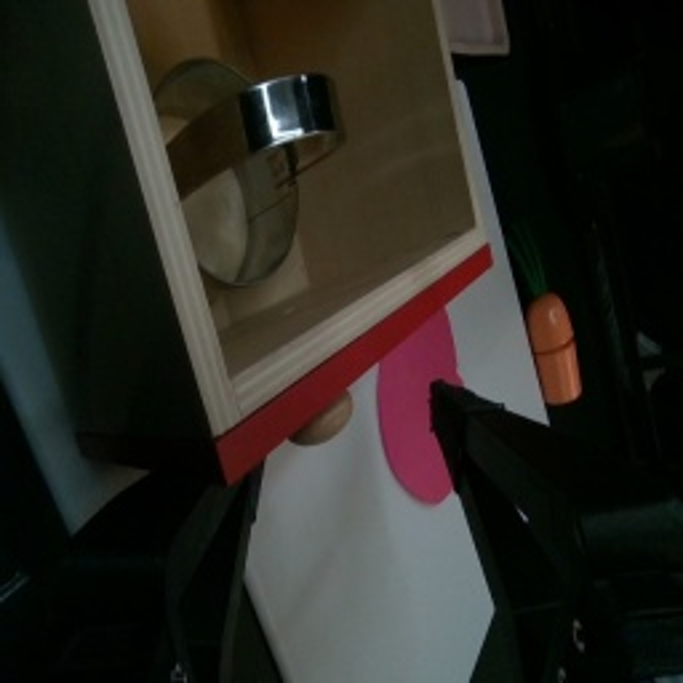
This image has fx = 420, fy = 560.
**Question:** whats closer to the camera the surface at <38, 310> or the surface at <617, 97>
Tell me briefly.
**Answer:** It's the surface at <38, 310>.

**Question:** Give me the depth of the surface at <508, 228>. Measure in metres. Roughly is fine. Tell me briefly.
**Answer:** Maybe 0.37 meters.

**Question:** How far does the camera sit from the surface at <478, 161> in metres? Roughly is fine. Tell me briefly.
**Answer:** It's 0.33 meters away.

**Question:** Can you tell how far the surface at <398, 124> is from the camera in metres? Roughly is fine. Tell me briefly.
**Answer:** The camera is 0.15 meters from the surface at <398, 124>.

**Question:** More than 0.1 meters between the camera and the surface at <142, 150>? (yes/no)
**Answer:** No

**Question:** The surface at <377, 340> is how far from the camera in metres? Roughly is fine. Tell me briefly.
**Answer:** Close to 0.11 meters.

**Question:** Could you tell me how far apart the surface at <478, 161> and the surface at <617, 97> really are in metres? Roughly is fine. Tell me briefly.
**Answer:** The distance is about 0.21 meters.

